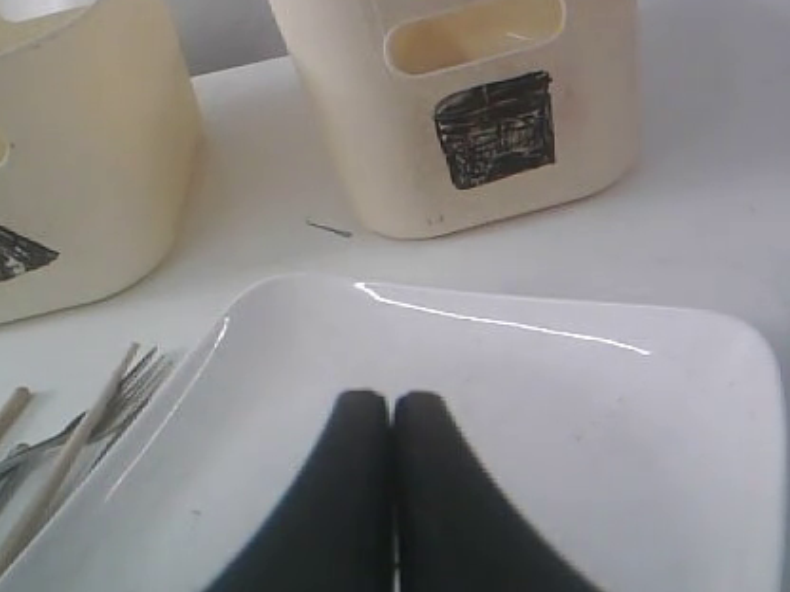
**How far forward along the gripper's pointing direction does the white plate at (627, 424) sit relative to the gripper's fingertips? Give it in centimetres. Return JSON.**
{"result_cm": 15.5}

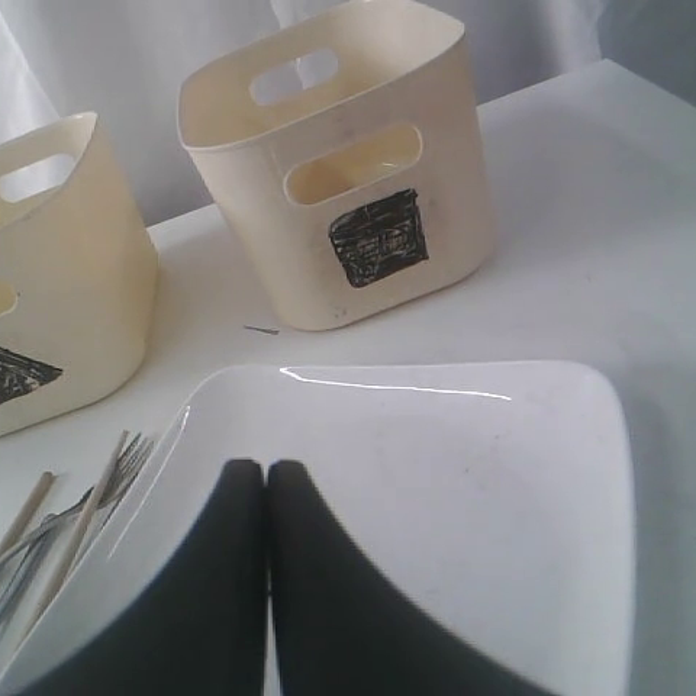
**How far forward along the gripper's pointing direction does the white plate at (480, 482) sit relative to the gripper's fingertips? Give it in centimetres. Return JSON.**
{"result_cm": 17.3}

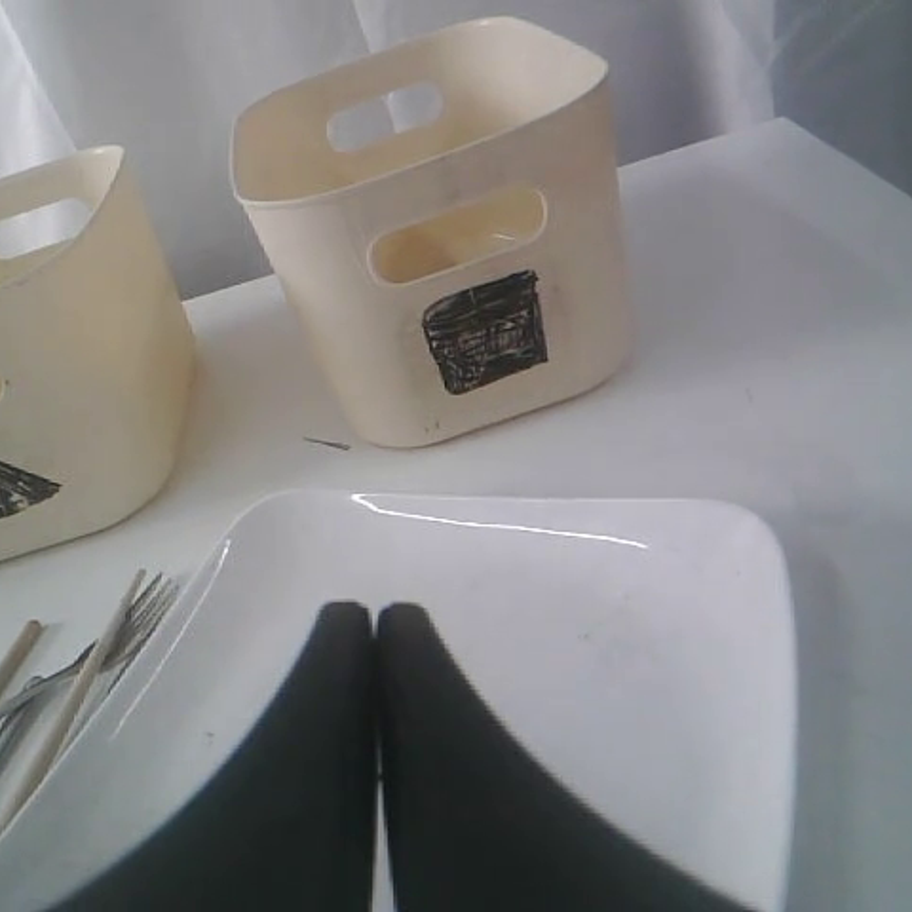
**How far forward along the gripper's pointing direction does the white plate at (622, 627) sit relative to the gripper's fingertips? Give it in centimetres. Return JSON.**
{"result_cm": 15.4}

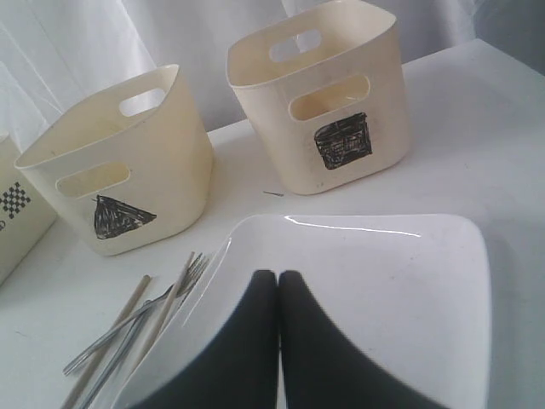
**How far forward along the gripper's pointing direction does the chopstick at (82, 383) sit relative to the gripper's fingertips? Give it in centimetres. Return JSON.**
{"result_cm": 18.3}

